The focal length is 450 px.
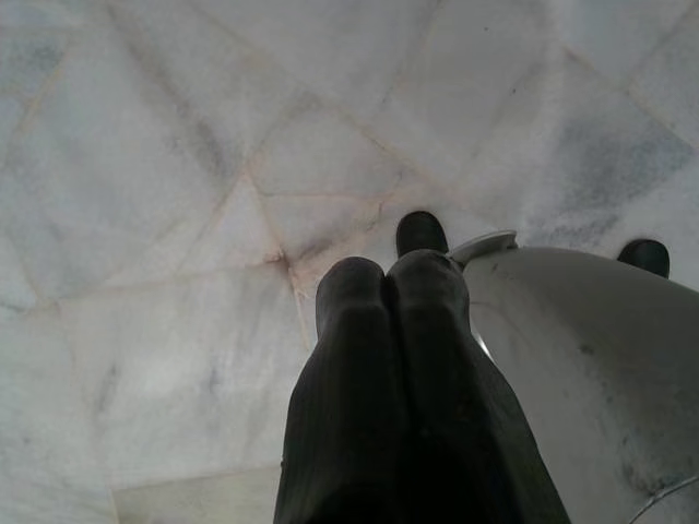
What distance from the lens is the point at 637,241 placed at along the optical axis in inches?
23.35

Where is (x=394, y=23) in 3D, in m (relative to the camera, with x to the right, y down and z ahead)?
(0.054, -0.308, 0.575)

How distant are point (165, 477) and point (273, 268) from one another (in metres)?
0.369

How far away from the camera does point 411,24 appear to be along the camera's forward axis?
0.574 meters

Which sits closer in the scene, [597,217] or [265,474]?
[597,217]

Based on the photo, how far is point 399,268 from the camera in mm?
89

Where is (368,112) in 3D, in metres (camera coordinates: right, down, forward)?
(0.020, -0.197, 0.590)

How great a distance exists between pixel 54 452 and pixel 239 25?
68.6 centimetres

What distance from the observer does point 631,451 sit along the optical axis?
4.08 inches

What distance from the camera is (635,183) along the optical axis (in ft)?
1.924

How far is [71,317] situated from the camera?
0.652m

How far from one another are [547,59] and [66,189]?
2.230 ft

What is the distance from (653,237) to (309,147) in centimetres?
47.7

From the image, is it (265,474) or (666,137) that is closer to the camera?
(666,137)

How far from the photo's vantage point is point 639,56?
0.569 meters

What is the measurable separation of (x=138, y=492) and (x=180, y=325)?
278 mm

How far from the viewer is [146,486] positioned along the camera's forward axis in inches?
26.74

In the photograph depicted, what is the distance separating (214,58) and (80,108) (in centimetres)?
20.2

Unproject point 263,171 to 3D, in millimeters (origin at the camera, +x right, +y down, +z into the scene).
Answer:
(-122, -122, 608)

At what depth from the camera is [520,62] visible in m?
0.575
